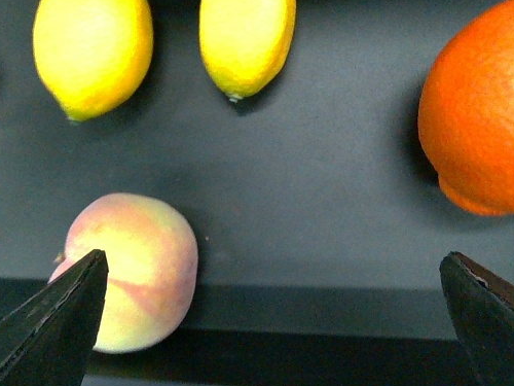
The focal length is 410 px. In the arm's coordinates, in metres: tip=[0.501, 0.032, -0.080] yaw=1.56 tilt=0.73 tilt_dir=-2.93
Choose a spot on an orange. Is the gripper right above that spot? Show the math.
Orange: pixel (499, 117)
Going straight down, the gripper lands at: (295, 258)
Error right in the image ≈ 0.080 m
Error up in the image ≈ 0.054 m
Image right, in the arm's axes = (cos(yaw), sin(yaw)) = (cos(1.56), sin(1.56)) = (0.011, 1.000)
Image up, in the arm's axes = (-sin(yaw), cos(yaw)) = (-1.000, 0.011)
Move = error right × image right + error up × image up = 0.080 × (0.011, 1.000) + 0.054 × (-1.000, 0.011) = (-0.053, 0.081) m
Goal = tip + move = (0.501, 0.032) + (-0.053, 0.081) = (0.448, 0.113) m
Length of the move = √((-0.053)² + 0.081²) = 0.097 m
Lined up (within 0.02 m)? 0.097 ≥ 0.02, so no
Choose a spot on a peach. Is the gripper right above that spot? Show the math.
Peach: pixel (130, 273)
Going straight down, the gripper lands at: (295, 258)
Error right in the image ≈ -0.073 m
Error up in the image ≈ -0.008 m
Image right, in the arm's axes = (cos(yaw), sin(yaw)) = (cos(1.56), sin(1.56)) = (0.011, 1.000)
Image up, in the arm's axes = (-sin(yaw), cos(yaw)) = (-1.000, 0.011)
Move = error right × image right + error up × image up = -0.073 × (0.011, 1.000) + (-0.008) × (-1.000, 0.011) = (0.007, -0.073) m
Goal = tip + move = (0.501, 0.032) + (0.007, -0.073) = (0.508, -0.041) m
Length of the move = √(0.007² + (-0.073)²) = 0.073 m
Lined up (within 0.02 m)? 0.073 ≥ 0.02, so no
